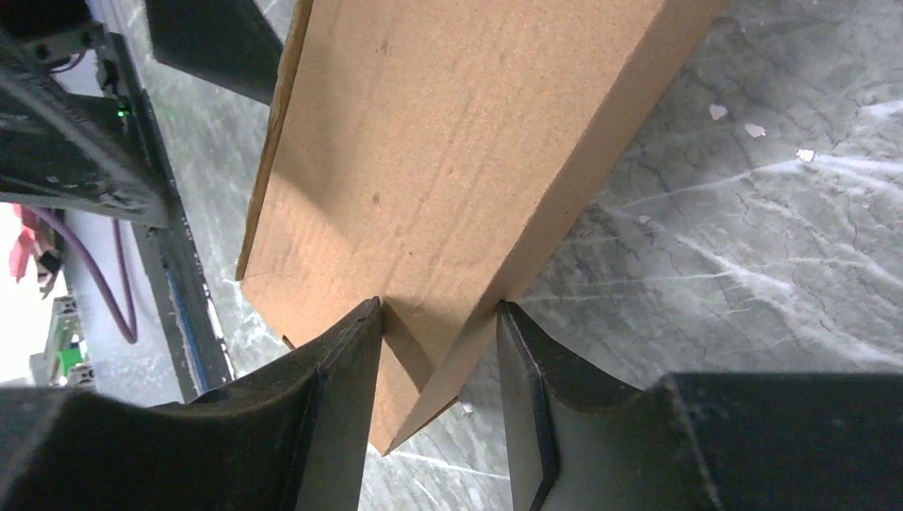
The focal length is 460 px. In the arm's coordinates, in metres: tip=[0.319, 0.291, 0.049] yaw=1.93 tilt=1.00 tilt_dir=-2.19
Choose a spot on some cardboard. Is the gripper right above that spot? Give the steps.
Cardboard: at (462, 109)
Where the gripper would land: (442, 311)
Gap right in the image ≈ 0.021 m
Gap up in the image ≈ 0.058 m
Image right, in the arm's axes = (cos(yaw), sin(yaw)) = (cos(1.93), sin(1.93)) = (-0.352, 0.936)
Image up, in the arm's axes = (-sin(yaw), cos(yaw)) = (-0.936, -0.352)
Move = gap right × image right + gap up × image up = 0.021 × (-0.352, 0.936) + 0.058 × (-0.936, -0.352) = (-0.062, -0.001) m
Goal = tip + move = (0.319, 0.291) + (-0.062, -0.001) = (0.257, 0.290) m
Length of the move = √((-0.062)² + (-0.001)²) = 0.062 m
Lined up (within 0.02 m)? 0.062 ≥ 0.02, so no
